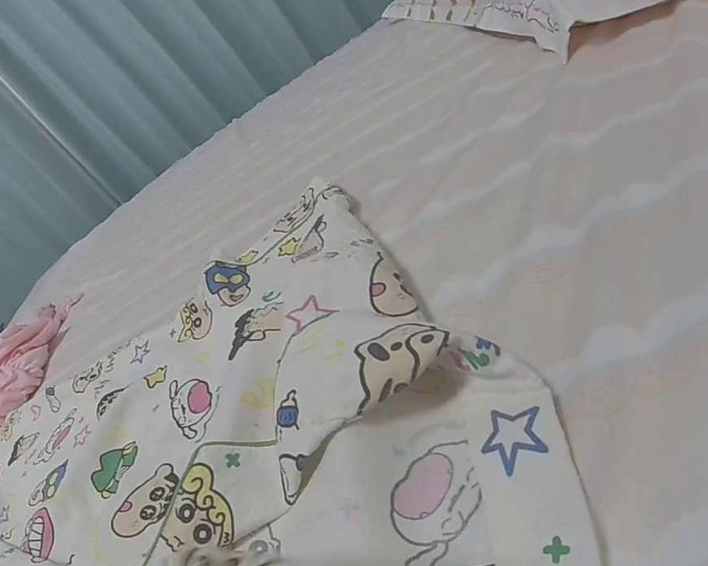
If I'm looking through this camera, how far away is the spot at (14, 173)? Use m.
1.450 m.
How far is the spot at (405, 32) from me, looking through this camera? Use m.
0.787 m.
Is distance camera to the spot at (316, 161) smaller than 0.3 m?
No.
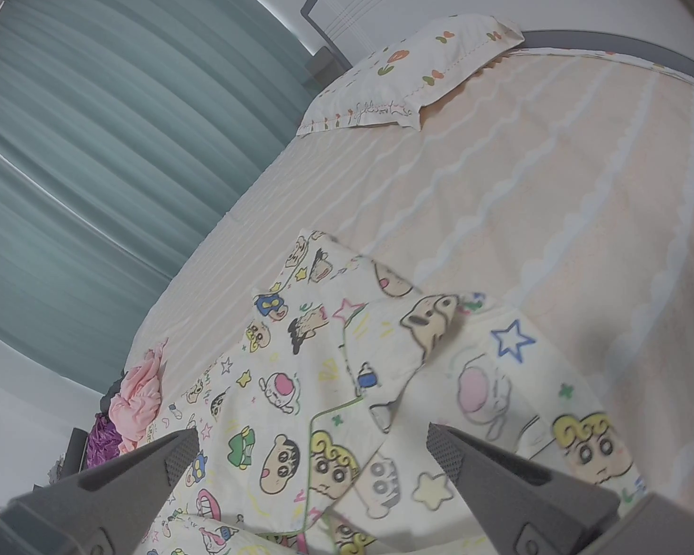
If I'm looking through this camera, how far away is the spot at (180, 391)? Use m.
0.355 m.
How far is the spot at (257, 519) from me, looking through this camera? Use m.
0.132 m.
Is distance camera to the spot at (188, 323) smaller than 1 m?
Yes.
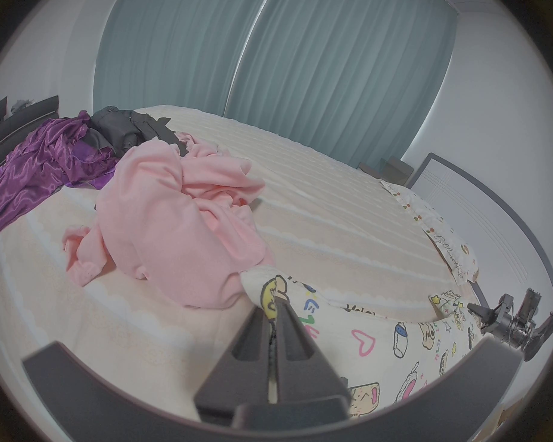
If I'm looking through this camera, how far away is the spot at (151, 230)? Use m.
0.087 m.
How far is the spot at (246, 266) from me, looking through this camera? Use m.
0.114 m.
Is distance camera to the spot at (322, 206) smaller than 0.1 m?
No.
